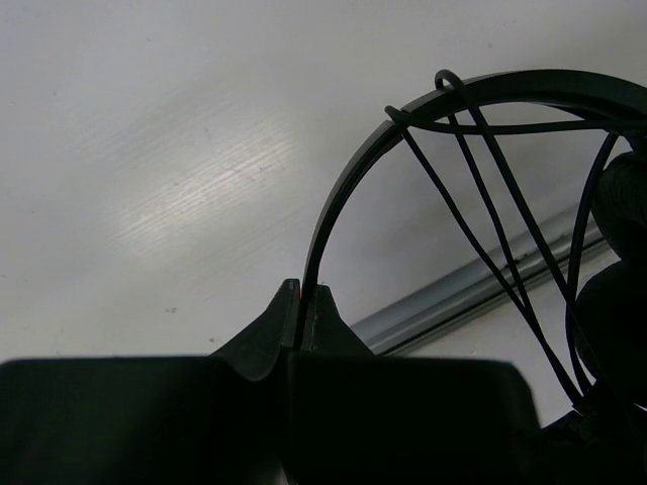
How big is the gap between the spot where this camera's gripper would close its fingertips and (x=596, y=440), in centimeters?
12.6

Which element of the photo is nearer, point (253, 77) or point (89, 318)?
point (253, 77)

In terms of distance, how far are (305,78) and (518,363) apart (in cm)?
27.6

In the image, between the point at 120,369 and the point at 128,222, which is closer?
the point at 120,369

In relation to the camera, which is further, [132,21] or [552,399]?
[552,399]

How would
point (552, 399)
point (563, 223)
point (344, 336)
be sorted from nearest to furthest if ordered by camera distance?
1. point (344, 336)
2. point (563, 223)
3. point (552, 399)

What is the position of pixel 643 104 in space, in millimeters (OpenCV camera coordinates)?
(84, -37, 103)

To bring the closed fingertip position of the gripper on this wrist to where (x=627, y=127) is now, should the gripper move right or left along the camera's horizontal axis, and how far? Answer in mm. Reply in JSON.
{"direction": "right", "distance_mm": 89}

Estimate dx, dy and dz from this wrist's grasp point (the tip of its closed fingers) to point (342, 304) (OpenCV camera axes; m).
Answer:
(0.021, 0.030, 0.166)

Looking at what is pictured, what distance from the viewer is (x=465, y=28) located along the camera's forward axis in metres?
0.272

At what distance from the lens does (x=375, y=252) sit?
1.005 ft

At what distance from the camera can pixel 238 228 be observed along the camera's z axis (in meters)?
0.301

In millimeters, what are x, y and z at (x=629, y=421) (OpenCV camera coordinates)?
(112, 65, 144)

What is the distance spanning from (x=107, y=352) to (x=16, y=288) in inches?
3.34

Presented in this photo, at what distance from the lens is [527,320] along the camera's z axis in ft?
0.988

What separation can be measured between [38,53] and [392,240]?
0.929 ft

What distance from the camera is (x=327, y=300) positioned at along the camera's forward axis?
0.400 ft

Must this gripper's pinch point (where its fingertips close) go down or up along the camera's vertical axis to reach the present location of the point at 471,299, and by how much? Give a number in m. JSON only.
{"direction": "down", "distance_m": 0.026}

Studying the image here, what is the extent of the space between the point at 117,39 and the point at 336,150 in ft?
0.552

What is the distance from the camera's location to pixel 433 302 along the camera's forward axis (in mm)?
316

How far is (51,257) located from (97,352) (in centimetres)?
8.4

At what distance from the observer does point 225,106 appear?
28.1 centimetres

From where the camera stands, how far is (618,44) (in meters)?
0.276

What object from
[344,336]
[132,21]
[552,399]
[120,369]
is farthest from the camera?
[552,399]

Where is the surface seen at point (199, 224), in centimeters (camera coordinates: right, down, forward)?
(-9.3, -1.6, 29.9)

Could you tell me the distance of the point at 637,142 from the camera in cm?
11.7

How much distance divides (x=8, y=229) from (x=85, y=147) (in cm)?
9.0
